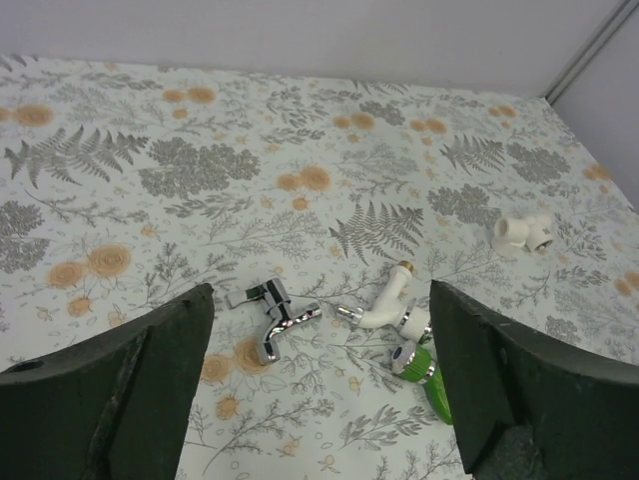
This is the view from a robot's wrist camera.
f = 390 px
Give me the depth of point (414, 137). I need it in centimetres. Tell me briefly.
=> Maybe 67.3cm.
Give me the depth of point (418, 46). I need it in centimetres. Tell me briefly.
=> Maybe 71.2cm.
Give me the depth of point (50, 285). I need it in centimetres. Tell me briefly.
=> Maybe 37.8cm.
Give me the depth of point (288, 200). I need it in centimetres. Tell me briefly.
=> Maybe 51.8cm.
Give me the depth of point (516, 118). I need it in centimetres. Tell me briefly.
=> Maybe 80.7cm.
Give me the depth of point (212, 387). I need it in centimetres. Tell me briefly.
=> Maybe 36.5cm.
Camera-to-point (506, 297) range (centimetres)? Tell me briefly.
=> 52.4cm from the camera.
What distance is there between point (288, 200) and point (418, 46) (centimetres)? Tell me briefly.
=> Approximately 42.2cm.
